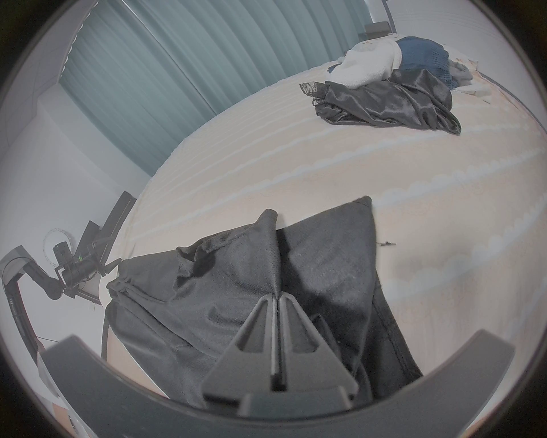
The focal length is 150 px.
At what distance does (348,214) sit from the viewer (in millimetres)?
109

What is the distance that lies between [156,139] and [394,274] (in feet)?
7.773

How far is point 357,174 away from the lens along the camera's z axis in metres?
0.143

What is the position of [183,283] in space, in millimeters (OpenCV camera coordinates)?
(-108, 77, 153)

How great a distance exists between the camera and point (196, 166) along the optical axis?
41.8 cm

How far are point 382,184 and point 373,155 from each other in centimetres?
4.6

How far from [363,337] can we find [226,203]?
222mm

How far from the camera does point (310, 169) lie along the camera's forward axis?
17.9cm

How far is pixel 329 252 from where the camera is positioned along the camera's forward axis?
0.104 m

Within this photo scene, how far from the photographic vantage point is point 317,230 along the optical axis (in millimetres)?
116

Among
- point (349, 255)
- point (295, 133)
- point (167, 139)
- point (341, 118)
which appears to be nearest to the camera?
point (349, 255)

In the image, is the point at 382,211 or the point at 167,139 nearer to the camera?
the point at 382,211

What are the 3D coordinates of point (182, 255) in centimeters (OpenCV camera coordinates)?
(-11.1, 4.4, 16.1)

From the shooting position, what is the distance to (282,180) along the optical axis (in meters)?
0.190

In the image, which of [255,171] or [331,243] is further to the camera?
[255,171]

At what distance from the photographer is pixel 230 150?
0.344 metres

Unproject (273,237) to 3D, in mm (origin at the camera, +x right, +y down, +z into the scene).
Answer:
(0, 16, 125)

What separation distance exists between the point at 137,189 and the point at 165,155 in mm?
741

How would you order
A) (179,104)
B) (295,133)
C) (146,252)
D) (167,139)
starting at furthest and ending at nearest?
1. (167,139)
2. (179,104)
3. (146,252)
4. (295,133)

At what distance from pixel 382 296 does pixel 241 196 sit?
19.9 centimetres

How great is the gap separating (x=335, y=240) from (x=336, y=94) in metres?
0.232

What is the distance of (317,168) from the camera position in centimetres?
17.4
